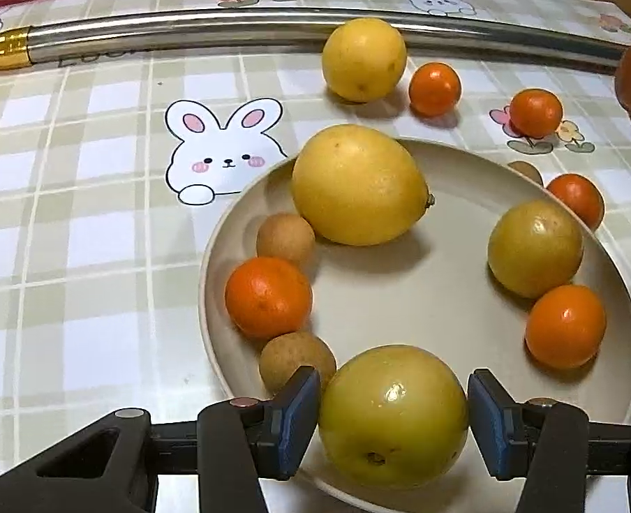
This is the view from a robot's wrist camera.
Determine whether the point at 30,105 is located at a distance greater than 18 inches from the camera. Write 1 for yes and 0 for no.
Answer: 0
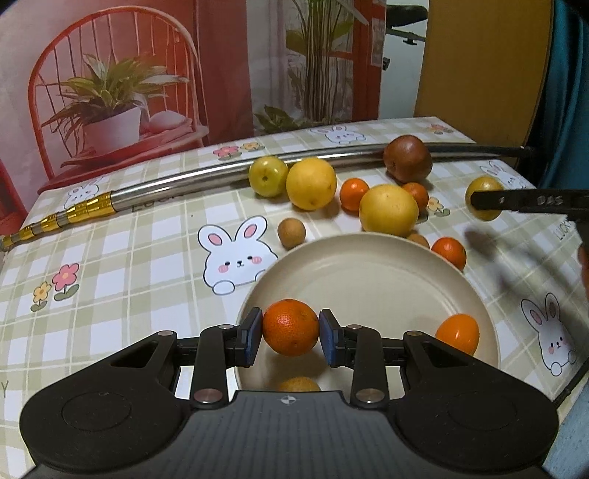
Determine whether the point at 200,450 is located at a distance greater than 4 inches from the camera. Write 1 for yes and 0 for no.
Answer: 0
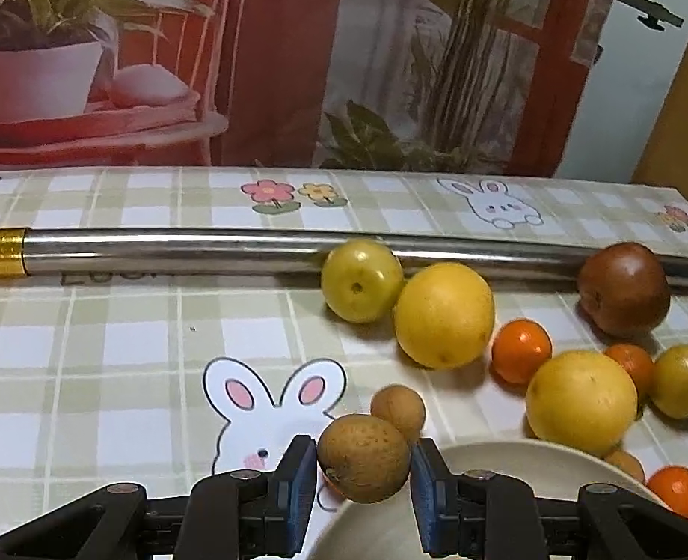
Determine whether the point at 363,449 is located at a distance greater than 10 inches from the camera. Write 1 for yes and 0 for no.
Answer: 0
